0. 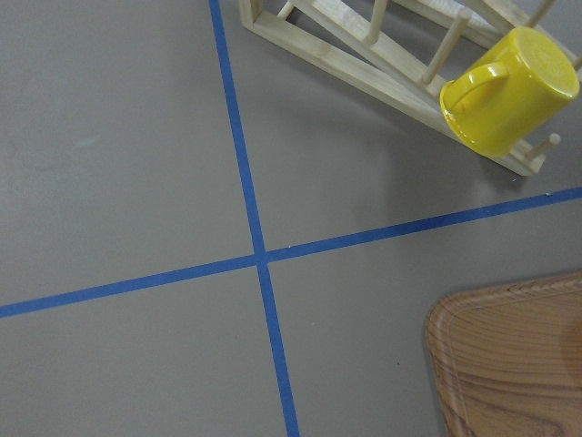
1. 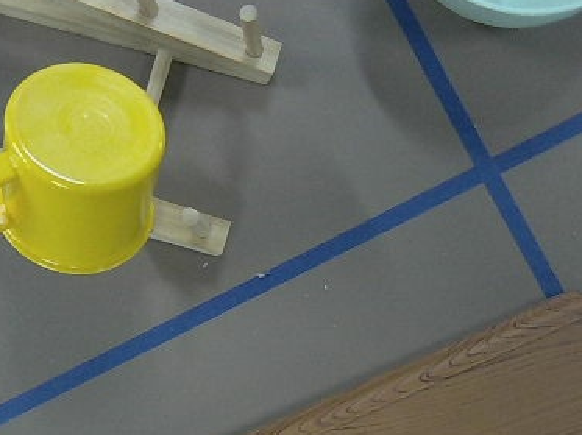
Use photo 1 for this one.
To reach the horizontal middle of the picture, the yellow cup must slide right.
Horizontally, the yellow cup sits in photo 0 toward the right.
